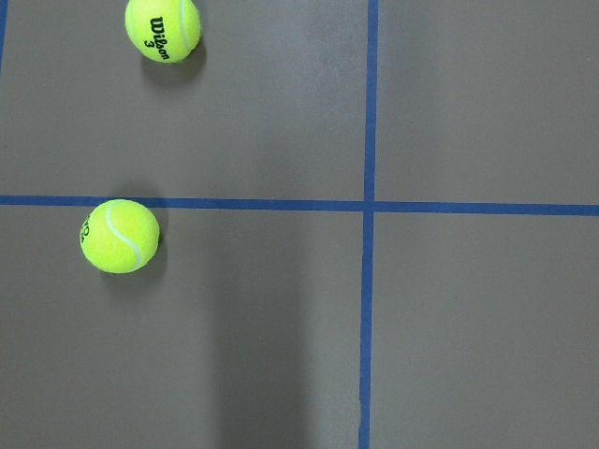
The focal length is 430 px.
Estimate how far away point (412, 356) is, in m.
0.401
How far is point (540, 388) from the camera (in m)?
0.388
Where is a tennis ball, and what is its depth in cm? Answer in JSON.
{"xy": [119, 233], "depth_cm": 37.0}
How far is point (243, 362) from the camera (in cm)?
41.4
